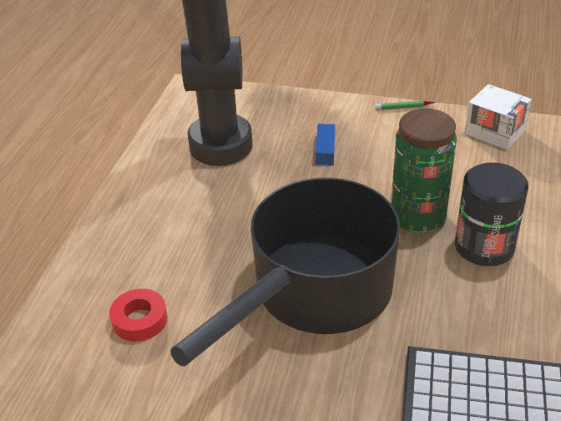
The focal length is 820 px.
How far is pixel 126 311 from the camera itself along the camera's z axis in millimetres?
956

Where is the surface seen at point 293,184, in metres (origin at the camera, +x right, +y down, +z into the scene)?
(0.016, -0.032, 0.988)

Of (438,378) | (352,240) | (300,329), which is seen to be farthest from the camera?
(352,240)

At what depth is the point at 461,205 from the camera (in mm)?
981

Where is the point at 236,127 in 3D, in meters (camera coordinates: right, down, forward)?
(-0.063, -0.120, 1.173)

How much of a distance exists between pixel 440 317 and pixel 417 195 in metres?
0.15

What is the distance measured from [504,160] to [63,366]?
66.2cm

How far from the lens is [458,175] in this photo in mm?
1139

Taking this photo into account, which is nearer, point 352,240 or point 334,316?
point 334,316

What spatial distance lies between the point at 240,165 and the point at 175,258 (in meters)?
0.20

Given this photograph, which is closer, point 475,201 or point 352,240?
point 475,201

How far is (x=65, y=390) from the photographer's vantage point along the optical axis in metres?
0.89

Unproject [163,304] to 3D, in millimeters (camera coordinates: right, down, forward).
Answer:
(-137, 110, 949)

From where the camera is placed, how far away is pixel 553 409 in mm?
828

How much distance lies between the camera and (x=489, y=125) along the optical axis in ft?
3.85

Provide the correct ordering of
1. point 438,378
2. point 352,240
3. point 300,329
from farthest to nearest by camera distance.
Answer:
point 352,240
point 300,329
point 438,378

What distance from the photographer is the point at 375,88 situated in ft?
9.31

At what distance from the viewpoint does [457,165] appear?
115.5 cm

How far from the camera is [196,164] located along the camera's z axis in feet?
3.87

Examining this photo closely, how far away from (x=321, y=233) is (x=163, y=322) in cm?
23.9

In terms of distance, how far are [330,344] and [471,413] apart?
0.17 m

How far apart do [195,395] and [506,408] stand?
0.32m
